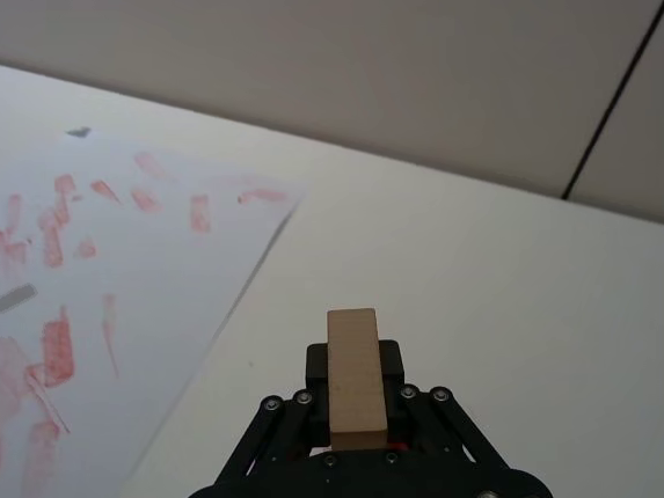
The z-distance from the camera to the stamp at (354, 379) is 15 centimetres.
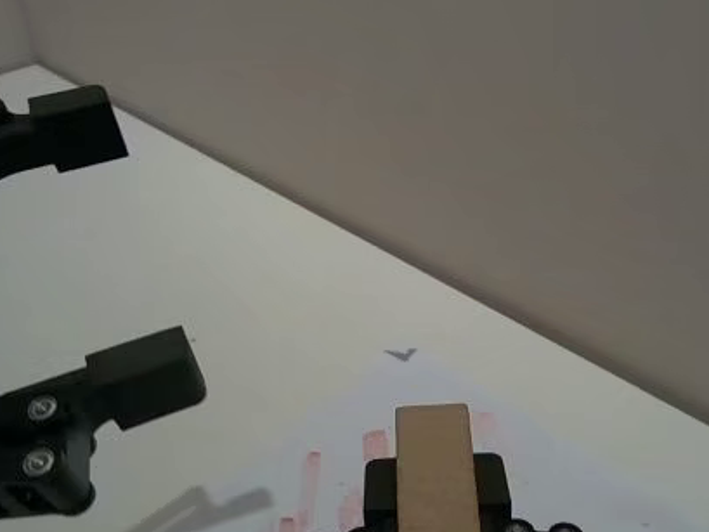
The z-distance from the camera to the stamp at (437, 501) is 14 centimetres.
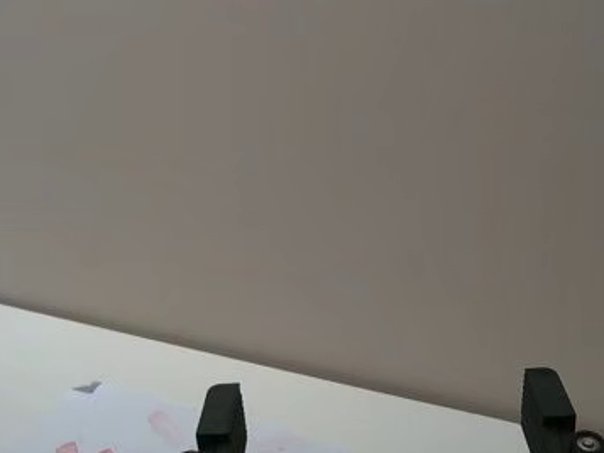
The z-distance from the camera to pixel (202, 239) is 52 centimetres.
